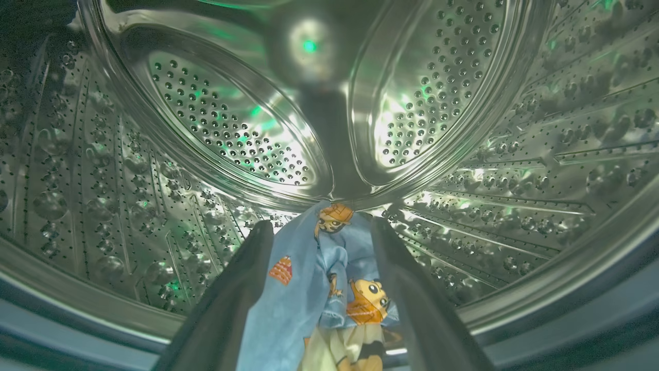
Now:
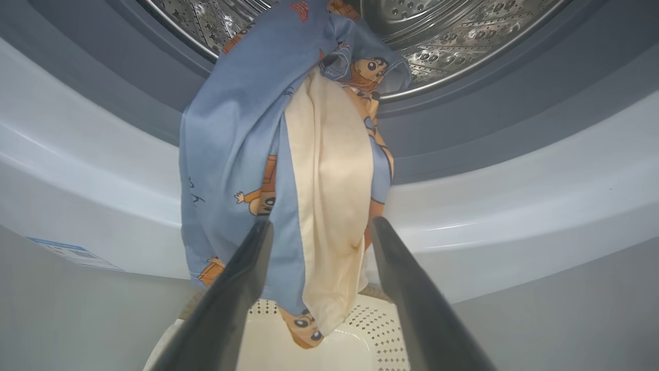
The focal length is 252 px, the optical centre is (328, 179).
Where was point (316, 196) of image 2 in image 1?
out of view
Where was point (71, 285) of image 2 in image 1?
out of view
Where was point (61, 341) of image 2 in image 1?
out of view
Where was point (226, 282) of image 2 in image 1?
on the gripper
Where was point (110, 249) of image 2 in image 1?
out of view
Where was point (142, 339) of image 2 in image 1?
out of view
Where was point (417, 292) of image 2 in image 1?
on the gripper
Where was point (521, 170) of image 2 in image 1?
out of view
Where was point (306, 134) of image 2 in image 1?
out of view
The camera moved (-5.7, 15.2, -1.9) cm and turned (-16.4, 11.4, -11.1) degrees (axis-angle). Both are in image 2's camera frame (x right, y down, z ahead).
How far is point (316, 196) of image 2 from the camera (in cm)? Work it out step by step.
Same point in image 1: out of view, so can't triangulate
Depth ~ 14.4 cm
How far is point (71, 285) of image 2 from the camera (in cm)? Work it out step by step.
Same point in image 1: out of view, so can't triangulate
Depth ~ 34.1 cm
